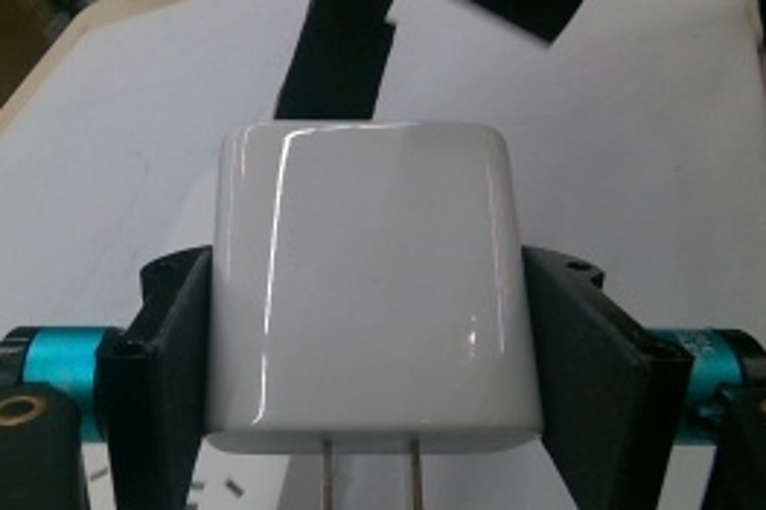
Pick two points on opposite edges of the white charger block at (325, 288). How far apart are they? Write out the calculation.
Physical size ≈ 4.3 cm
Edges: (214, 288), (522, 288)
Size in pixels = 522 − 214 = 308 px
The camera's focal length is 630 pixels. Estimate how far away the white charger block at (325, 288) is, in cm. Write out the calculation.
Depth = focal length × physical size / size in pixels = 630 × 4.3 / 308 = 8.8 cm
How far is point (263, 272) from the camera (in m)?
0.087
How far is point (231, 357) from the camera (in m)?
0.084
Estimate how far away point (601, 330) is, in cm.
7.2
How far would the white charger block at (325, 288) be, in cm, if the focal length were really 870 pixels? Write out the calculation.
Depth = focal length × physical size / size in pixels = 870 × 4.3 / 308 = 12.1 cm
